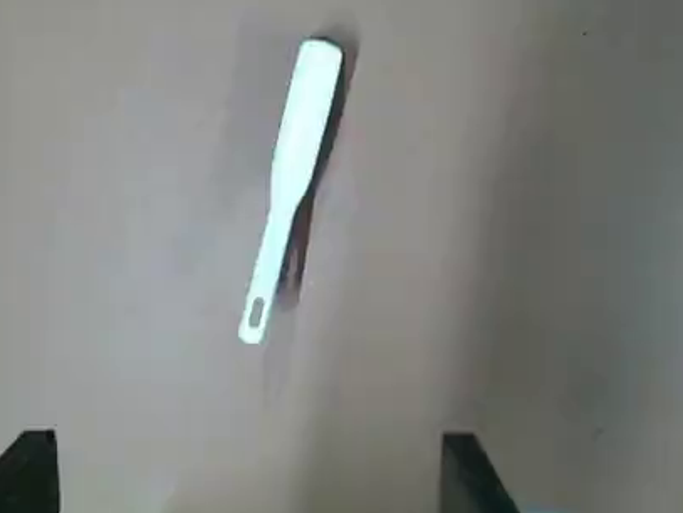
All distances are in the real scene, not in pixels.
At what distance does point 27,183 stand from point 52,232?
0.06 meters

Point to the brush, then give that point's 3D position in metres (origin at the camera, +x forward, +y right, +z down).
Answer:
(289,181), at (0.583, -0.047, -0.067)

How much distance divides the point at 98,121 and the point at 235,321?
0.24 metres

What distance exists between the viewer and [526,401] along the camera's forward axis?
68.2cm

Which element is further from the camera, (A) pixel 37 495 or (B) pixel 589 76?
(B) pixel 589 76

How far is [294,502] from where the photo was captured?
0.71 m

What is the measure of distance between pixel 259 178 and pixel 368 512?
0.37 metres

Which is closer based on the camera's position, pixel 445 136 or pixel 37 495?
pixel 37 495

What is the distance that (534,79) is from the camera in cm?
61.5

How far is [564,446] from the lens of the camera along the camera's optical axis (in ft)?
2.27

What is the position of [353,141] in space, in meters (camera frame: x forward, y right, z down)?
(0.627, 0.010, -0.111)

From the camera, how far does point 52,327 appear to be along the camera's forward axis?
0.67m

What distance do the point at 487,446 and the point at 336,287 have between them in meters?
0.23

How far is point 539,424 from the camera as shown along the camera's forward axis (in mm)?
687

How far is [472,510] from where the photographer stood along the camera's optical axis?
11.7 centimetres

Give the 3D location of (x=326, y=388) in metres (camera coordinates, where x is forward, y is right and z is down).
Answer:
(0.680, -0.017, 0.136)

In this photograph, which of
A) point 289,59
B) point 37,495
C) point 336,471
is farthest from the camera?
point 336,471

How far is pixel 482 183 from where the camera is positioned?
635 mm
